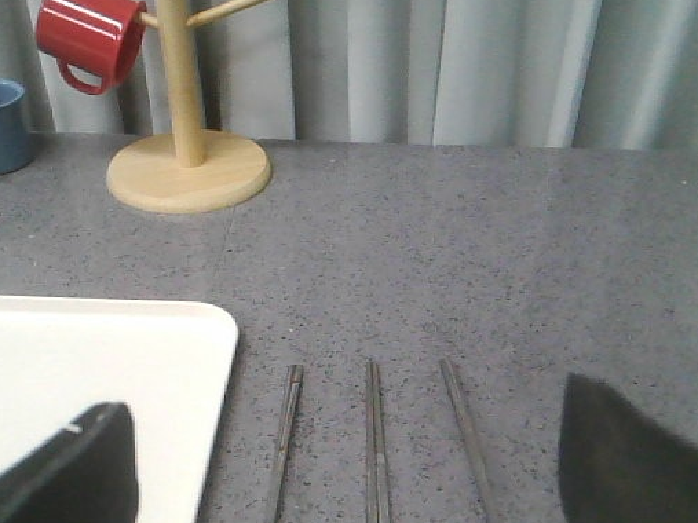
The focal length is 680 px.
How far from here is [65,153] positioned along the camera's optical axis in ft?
2.160

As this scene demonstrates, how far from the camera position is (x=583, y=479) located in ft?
0.352

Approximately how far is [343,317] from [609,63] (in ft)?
1.320

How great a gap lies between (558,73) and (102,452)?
0.653m

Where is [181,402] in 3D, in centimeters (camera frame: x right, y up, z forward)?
(-9.9, -8.3, 40.1)

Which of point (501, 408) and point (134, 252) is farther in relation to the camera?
point (134, 252)

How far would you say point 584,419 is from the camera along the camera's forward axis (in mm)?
105

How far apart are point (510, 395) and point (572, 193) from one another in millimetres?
274

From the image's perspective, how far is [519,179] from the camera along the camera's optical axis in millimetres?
643

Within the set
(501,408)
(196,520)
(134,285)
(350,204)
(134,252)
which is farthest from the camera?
(350,204)

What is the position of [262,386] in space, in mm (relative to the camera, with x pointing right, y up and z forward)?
(-53, -76, 416)

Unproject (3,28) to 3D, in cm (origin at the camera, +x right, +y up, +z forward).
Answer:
(-33.6, 22.7, 66.1)

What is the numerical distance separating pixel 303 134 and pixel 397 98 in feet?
0.342

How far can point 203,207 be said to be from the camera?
1.898 feet

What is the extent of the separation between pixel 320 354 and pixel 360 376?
3.2 cm

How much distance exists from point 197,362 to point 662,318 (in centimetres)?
31.9

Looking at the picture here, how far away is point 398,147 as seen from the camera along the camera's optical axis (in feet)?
2.274

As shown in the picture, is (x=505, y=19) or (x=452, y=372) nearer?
(x=452, y=372)

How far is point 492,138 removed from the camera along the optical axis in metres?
0.705

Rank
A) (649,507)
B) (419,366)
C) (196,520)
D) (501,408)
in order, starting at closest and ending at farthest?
(649,507) < (196,520) < (501,408) < (419,366)

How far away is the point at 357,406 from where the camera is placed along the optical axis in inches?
15.92

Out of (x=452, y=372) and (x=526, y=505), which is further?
(x=452, y=372)

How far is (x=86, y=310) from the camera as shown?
45.8 centimetres
